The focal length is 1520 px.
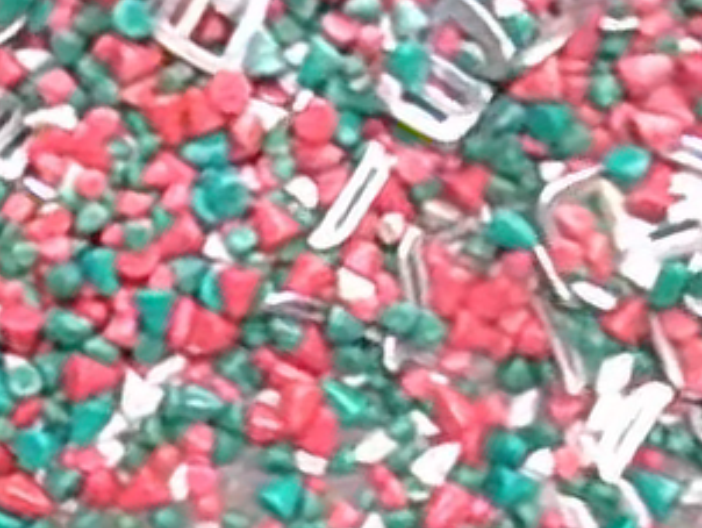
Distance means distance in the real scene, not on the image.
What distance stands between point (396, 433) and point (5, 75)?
187 mm

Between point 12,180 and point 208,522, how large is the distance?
5.25 inches

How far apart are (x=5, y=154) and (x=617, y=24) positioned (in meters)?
0.210

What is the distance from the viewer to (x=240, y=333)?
503mm

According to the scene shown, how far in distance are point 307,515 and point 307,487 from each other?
0.033ft

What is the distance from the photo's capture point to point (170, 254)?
50.3cm

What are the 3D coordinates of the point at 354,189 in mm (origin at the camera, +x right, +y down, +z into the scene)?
(1, -25, 509)

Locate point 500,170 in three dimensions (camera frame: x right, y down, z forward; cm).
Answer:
(5.0, -3.1, 51.1)

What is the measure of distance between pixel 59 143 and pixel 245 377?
10.3 cm

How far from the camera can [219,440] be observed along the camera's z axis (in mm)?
503

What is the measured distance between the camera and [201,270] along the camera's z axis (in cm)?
50.3

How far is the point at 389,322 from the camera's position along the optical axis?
506mm

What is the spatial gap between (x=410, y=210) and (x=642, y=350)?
8.9cm

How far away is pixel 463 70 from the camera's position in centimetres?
50.0

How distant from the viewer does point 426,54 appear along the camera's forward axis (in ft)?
1.663

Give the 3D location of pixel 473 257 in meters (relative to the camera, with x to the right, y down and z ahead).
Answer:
(0.041, -0.002, 0.513)

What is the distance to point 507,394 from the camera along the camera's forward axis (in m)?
0.515

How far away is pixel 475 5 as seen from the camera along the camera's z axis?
19.59 inches
